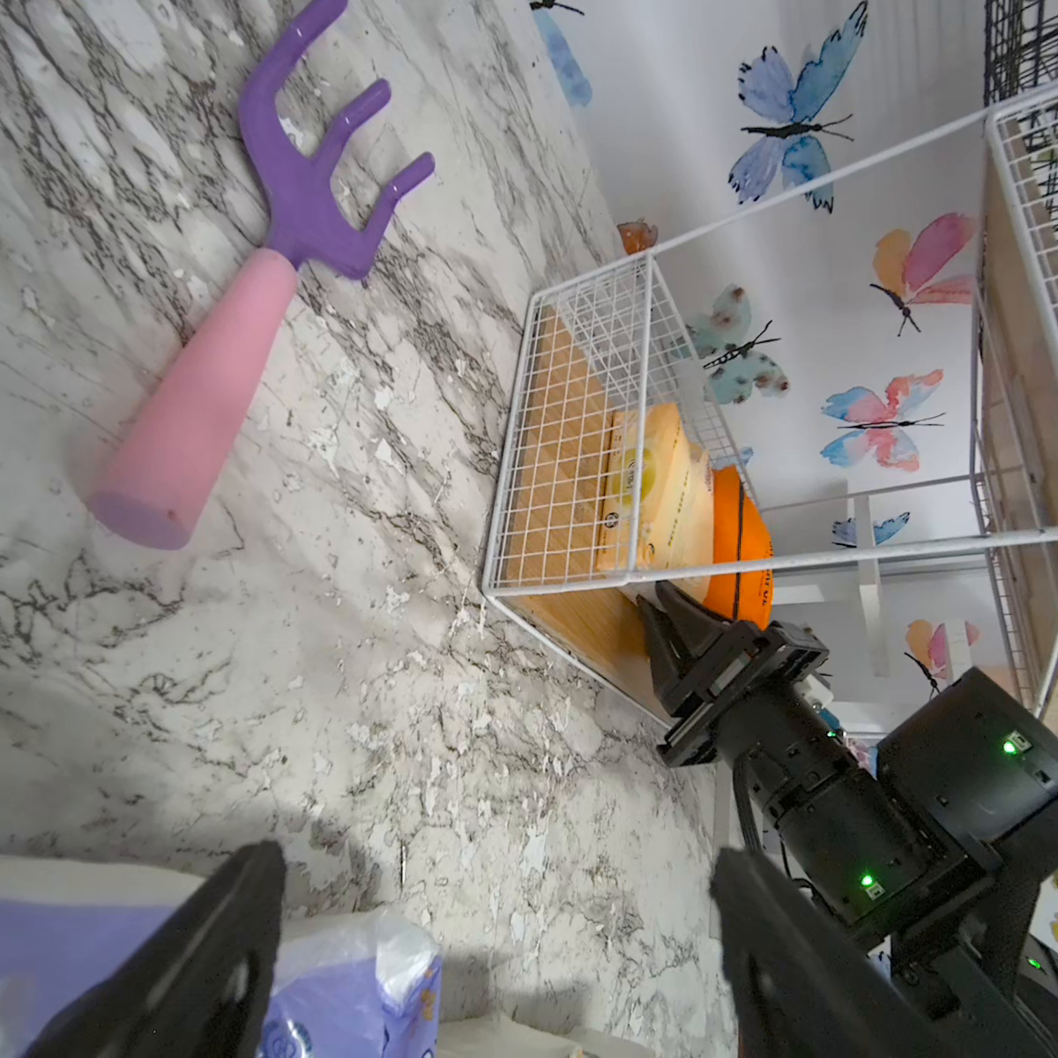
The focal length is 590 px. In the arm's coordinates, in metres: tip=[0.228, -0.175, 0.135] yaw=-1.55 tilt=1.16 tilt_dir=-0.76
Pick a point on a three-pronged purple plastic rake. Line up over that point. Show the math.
Three-pronged purple plastic rake: pixel (158, 479)
Spot straight below the gripper: (105, 805)
Gap right in the image ~ -0.009 m, after correcting for the viewing angle (in raw pixels, the point is right of the landing spot)
Gap up in the image ~ 0.078 m
Image right, in the arm's axes = (cos(yaw), sin(yaw)) = (cos(-1.55), sin(-1.55)) = (0.021, -1.000)
Image up, in the arm's axes = (-sin(yaw), cos(yaw)) = (1.000, 0.021)
Move = gap right * image right + gap up * image up = -0.009 * (0.021, -1.000) + 0.078 * (1.000, 0.021) = (0.078, 0.011) m
New position = tip + move = (0.228, -0.175) + (0.078, 0.011) = (0.306, -0.164) m
Distance to move = sqrt(0.078**2 + 0.011**2) = 0.079 m
Already lined up (within 0.02 m)? 0.079 >= 0.02, so no
